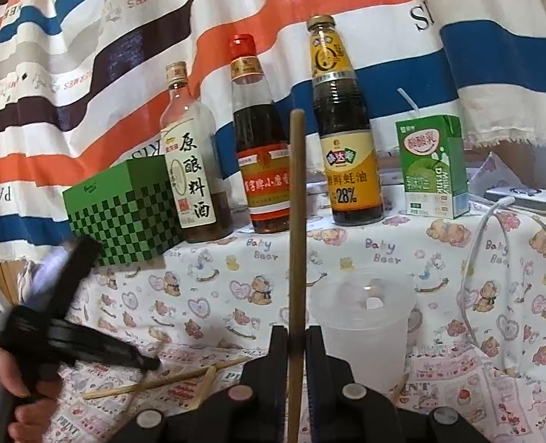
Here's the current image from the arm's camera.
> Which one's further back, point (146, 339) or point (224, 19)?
Point (146, 339)
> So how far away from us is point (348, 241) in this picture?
294 millimetres
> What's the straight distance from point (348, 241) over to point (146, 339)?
365 millimetres
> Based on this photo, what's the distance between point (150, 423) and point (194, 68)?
430 millimetres
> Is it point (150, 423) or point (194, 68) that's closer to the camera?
Point (150, 423)
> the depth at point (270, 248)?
325 millimetres
